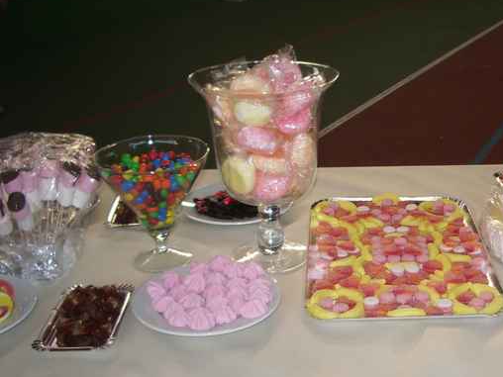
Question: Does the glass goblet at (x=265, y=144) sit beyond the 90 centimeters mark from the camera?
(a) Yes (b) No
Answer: a

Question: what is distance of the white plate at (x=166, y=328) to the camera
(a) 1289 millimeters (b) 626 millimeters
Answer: a

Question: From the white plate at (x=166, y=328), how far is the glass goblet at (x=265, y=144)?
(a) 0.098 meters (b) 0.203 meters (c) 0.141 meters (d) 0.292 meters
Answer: d

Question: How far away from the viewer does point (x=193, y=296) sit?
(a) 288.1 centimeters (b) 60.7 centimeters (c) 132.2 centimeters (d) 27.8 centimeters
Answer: c

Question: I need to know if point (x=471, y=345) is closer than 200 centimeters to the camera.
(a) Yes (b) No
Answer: a

